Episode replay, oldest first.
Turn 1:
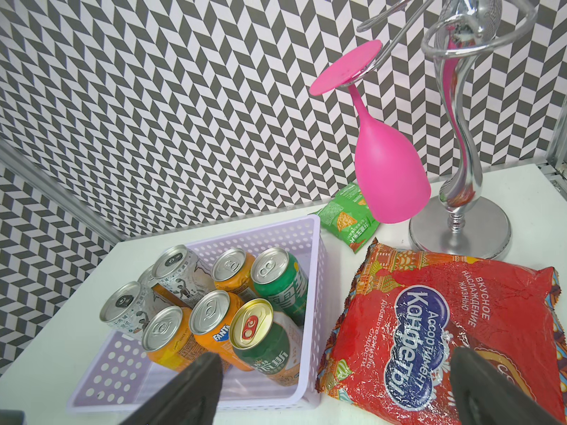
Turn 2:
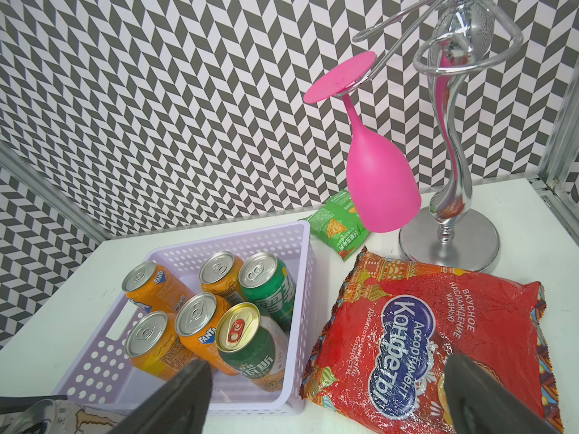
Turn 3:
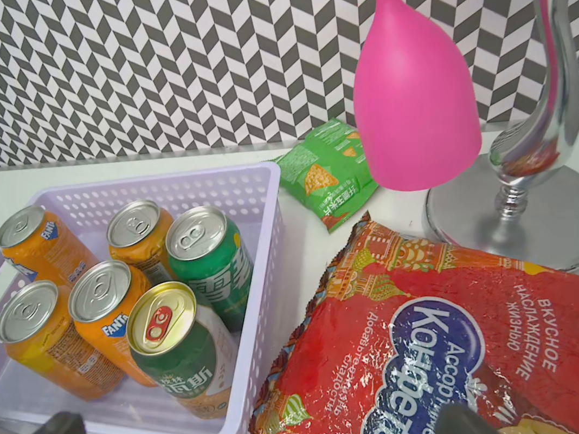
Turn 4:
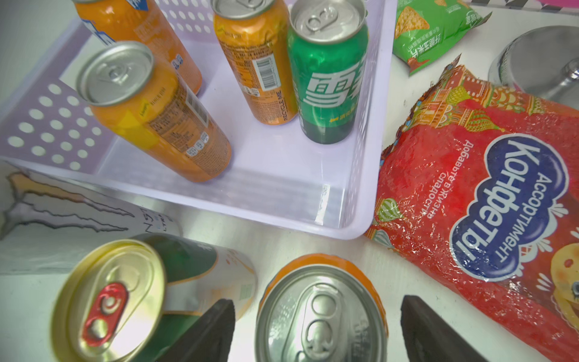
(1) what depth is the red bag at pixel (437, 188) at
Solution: about 17.8 centimeters
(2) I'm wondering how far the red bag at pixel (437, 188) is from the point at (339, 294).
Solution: about 14.1 centimeters
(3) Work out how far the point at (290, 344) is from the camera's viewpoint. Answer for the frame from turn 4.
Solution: about 8.7 centimeters
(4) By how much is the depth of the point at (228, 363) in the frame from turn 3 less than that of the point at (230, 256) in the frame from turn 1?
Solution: 8.4 centimeters
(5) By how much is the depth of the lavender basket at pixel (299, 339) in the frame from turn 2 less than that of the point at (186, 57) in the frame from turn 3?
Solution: 17.5 centimeters
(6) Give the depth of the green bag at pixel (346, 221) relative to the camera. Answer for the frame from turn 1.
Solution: about 43.3 centimeters
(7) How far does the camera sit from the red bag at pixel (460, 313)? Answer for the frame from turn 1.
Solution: about 23.4 centimeters
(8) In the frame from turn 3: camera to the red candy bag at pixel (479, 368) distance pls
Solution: about 26.4 centimeters
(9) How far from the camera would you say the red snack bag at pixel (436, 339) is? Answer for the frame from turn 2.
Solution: about 24.8 centimeters
